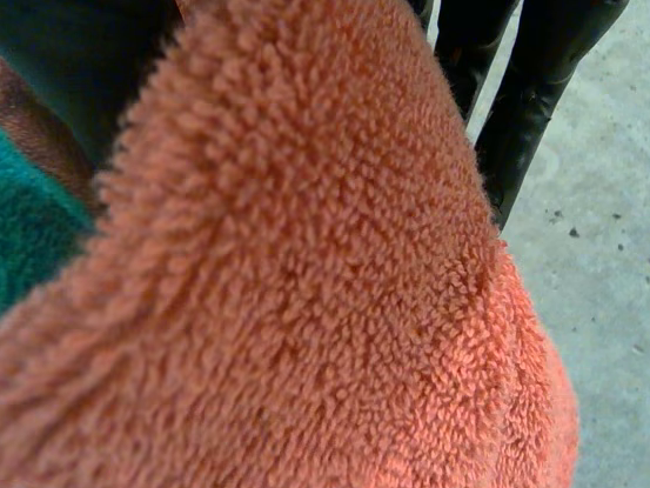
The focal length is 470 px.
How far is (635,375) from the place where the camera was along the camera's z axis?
1.390 ft

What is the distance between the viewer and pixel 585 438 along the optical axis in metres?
0.437

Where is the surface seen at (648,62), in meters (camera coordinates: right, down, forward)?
(0.297, -0.167, 0.413)

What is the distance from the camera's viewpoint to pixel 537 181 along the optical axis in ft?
1.457

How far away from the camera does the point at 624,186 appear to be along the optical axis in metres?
0.422

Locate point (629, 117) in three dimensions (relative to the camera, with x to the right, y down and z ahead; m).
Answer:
(0.283, -0.118, 0.419)

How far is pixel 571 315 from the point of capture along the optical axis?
43.8 centimetres

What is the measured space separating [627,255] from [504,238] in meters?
0.109

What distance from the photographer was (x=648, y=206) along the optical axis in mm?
417

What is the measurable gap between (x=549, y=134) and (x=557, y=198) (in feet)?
0.203

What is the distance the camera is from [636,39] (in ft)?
1.363

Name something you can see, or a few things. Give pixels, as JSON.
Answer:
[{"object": "orange towel", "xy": [313, 306]}, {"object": "teal towel", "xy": [7, 222]}]

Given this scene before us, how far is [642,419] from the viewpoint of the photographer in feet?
1.387

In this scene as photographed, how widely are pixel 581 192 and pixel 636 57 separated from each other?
0.436ft
